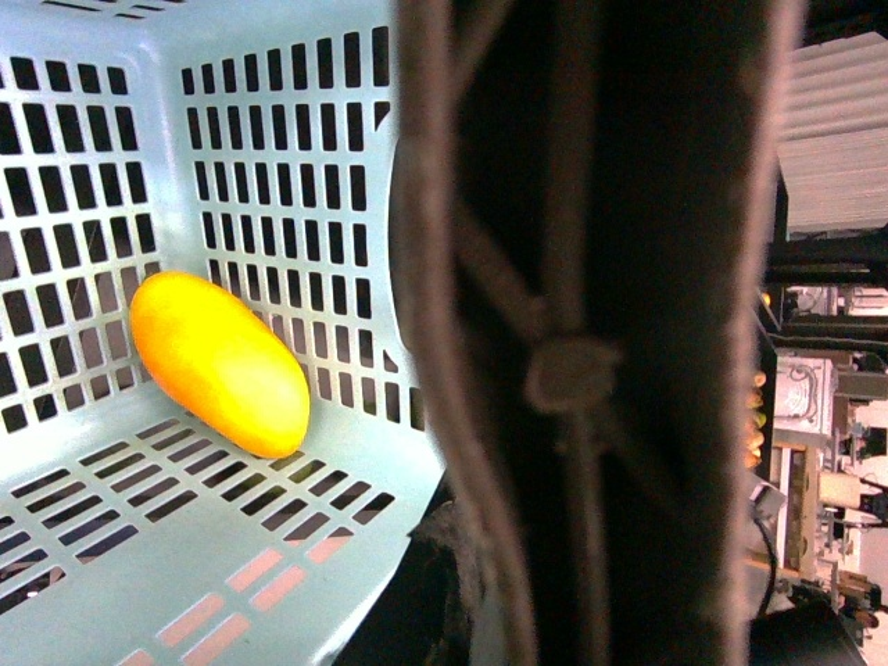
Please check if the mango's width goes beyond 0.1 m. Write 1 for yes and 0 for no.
0
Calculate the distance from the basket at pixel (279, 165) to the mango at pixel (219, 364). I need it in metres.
0.10
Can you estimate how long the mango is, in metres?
0.12
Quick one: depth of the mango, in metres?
0.27
